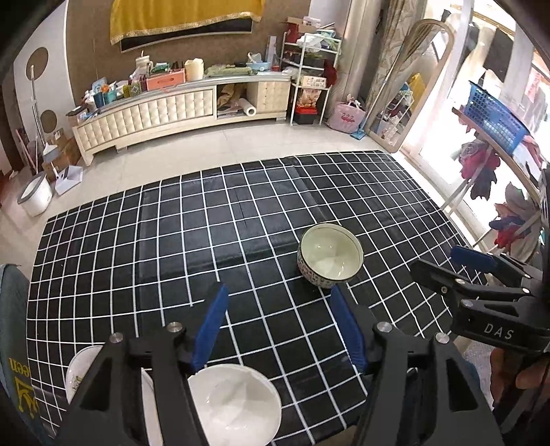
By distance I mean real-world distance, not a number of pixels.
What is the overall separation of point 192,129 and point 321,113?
1.04 metres

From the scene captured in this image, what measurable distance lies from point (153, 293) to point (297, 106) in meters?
1.60

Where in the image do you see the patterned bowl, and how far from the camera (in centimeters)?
(330, 256), 34.0 centimeters

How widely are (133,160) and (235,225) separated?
1.22 metres

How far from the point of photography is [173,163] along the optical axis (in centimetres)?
109.5

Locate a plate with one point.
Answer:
(81, 369)

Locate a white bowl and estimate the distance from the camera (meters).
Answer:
[237,405], 0.190 meters

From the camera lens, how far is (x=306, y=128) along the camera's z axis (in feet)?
5.02

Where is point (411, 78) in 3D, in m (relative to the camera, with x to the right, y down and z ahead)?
(1.675, -1.902, 1.713)

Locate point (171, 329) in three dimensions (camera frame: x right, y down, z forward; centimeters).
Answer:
(-4.3, 4.0, 7.0)

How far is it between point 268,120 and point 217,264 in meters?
1.53

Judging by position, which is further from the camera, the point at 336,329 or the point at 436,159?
the point at 436,159

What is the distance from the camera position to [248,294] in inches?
11.56

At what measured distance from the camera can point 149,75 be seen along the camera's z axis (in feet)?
2.84

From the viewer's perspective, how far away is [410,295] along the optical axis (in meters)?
0.32

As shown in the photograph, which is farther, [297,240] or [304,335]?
[297,240]

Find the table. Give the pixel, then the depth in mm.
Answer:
(241, 220), 376 mm

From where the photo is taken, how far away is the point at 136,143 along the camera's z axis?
120.6 centimetres

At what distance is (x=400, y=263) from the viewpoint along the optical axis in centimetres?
35.6

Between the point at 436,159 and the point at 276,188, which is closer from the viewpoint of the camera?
the point at 276,188

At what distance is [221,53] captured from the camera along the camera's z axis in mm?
1127
